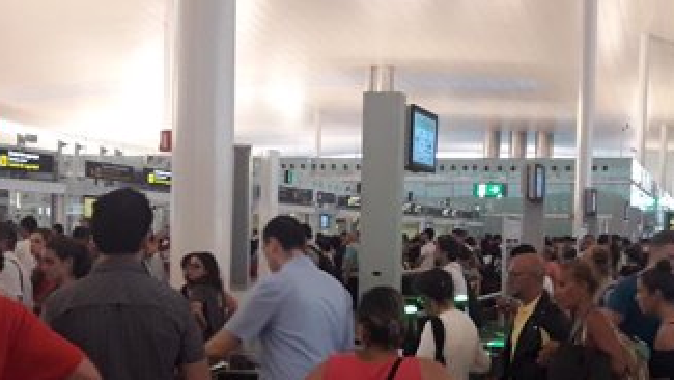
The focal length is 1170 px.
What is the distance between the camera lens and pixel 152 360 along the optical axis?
3.68 meters

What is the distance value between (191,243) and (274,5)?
22.7m

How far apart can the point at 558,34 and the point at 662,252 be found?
2458 cm

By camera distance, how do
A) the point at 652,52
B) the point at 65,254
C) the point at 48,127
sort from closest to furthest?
the point at 65,254
the point at 652,52
the point at 48,127

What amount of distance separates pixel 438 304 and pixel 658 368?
117 cm

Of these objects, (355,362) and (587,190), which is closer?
(355,362)

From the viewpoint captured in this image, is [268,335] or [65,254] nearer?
[268,335]

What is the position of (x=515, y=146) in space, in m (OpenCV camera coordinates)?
(8.78, -2.13, 57.40)

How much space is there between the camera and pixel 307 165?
3709cm

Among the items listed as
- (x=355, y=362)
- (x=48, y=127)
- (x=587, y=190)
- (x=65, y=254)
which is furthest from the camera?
(x=48, y=127)

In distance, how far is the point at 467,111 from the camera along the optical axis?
48.3 m

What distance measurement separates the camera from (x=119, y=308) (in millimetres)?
3676

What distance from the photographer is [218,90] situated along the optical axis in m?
7.77

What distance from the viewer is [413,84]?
134 feet

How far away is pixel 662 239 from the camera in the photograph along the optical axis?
28.4ft

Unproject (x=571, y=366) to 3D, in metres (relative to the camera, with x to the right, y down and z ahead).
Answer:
(1.07, 0.80, 5.25)

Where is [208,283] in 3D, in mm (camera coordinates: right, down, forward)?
(-773, 563, 7025)

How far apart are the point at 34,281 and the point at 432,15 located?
21.9m

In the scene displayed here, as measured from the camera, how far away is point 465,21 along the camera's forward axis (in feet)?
103

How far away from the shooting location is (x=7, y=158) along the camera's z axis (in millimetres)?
20392

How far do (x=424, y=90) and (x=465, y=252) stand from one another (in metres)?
30.8

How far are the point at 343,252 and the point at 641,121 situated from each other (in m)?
19.1

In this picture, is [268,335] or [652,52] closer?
[268,335]
